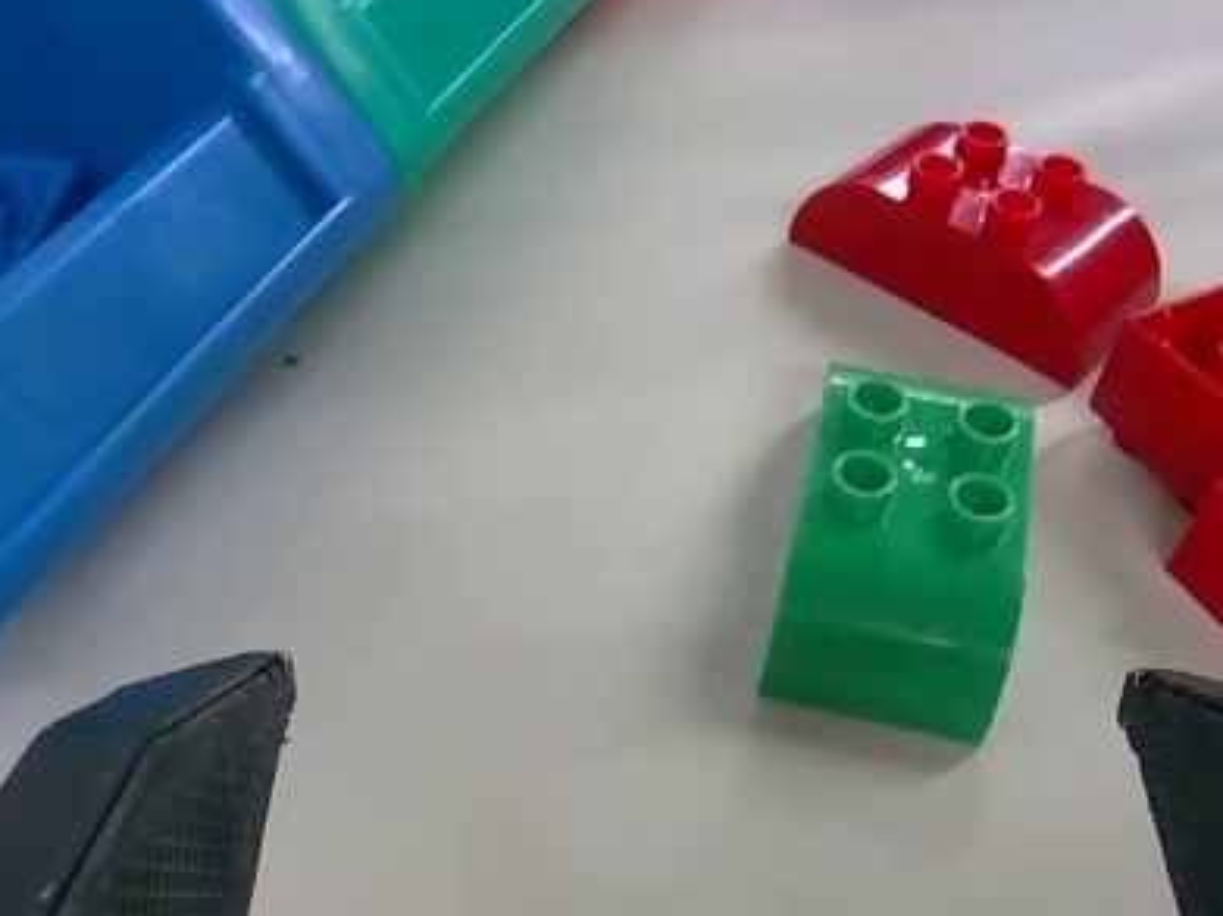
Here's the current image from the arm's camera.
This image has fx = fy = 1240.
Sorting the red block at (993, 239) and the green block at (905, 589) by pixel row counted from the top, largest first, which ends up first in the list: the red block at (993, 239) or the green block at (905, 589)? -> The green block
Suppose the image is mirrored top-to-bottom; is the red block at (993, 239) then positioned lower in it than the green block at (905, 589)? -> Yes
